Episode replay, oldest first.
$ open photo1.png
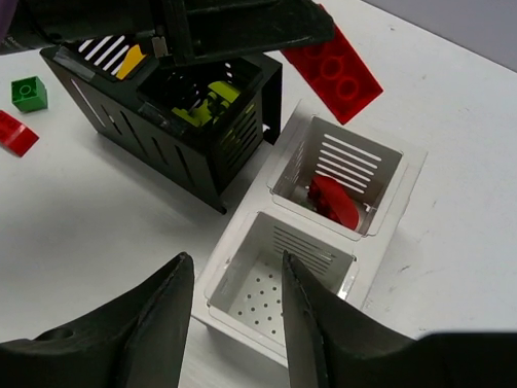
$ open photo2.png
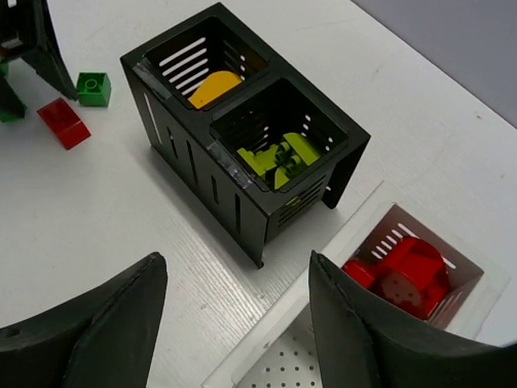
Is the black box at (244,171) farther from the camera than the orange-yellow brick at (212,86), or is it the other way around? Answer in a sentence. The orange-yellow brick, it's more distant.
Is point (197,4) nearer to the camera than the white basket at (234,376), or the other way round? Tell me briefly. Going with the white basket at (234,376).
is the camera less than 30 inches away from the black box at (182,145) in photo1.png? yes
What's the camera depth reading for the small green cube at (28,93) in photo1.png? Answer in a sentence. I'd say 18.8 inches.
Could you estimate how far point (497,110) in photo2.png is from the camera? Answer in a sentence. I'd say 19.4 inches.
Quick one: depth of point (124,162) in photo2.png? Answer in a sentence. Its depth is about 17.4 inches.
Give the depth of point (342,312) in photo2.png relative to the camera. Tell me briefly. Roughly 3.7 inches.
